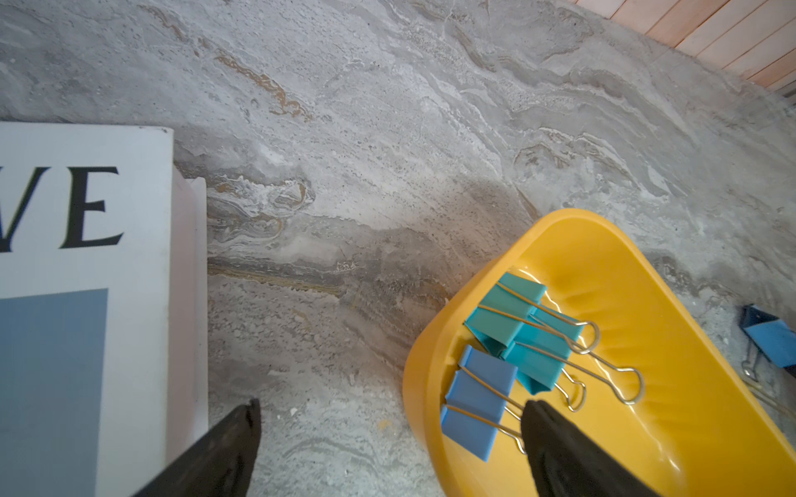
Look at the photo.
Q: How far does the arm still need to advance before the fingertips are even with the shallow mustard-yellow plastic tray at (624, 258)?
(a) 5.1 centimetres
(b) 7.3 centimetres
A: b
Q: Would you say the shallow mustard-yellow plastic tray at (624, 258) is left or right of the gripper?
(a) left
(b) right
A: b
